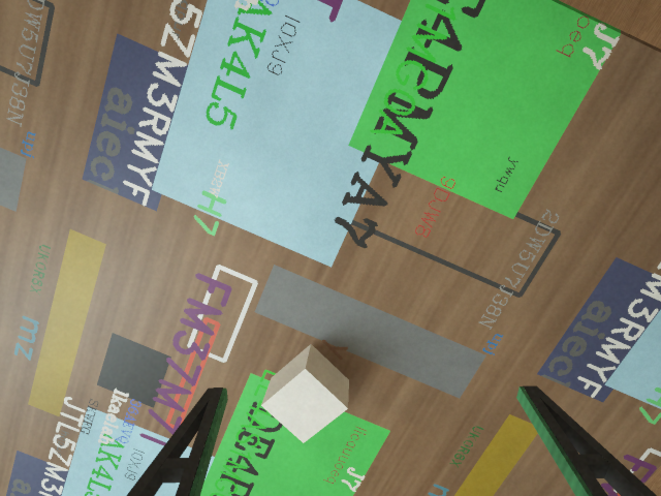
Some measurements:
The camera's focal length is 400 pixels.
Input: how far away is point x=117, y=417 from the camera in this shot
Measure in centimetres. Answer in JSON.
Output: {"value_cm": 24.5}
Input: Give the depth of the block at pixel x=307, y=394 relative to the camera. Measure in centimetres. Answer in JSON.
Output: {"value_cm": 20.3}
Input: From this vantage point, how far off is point x=152, y=67 in centimetres? Answer in JSON.
Output: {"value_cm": 18.8}
Input: Camera-to-point x=513, y=379 range in centimetres? Answer in JSON.
Output: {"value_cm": 22.0}
Input: Checking: how far is point x=490, y=189 from my camera right now in centimetres? Answer in JSON.
Output: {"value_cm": 19.3}
